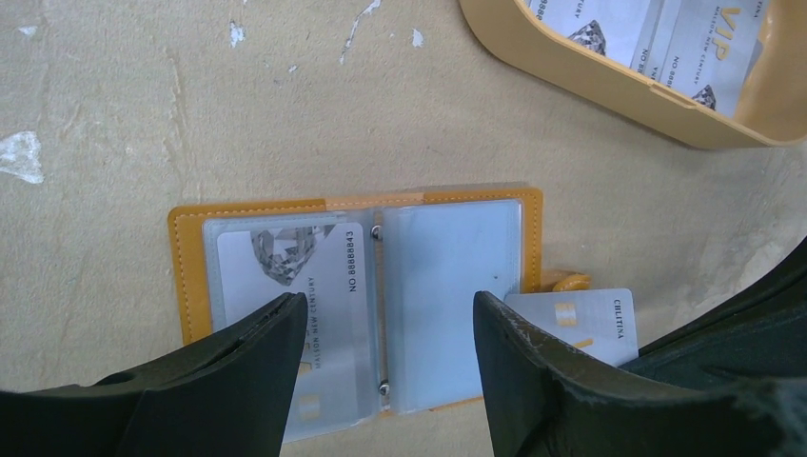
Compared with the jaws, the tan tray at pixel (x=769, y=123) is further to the right in the image.
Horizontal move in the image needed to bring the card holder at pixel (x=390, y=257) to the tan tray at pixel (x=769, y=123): right.
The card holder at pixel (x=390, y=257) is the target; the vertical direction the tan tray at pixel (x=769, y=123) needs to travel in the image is down.
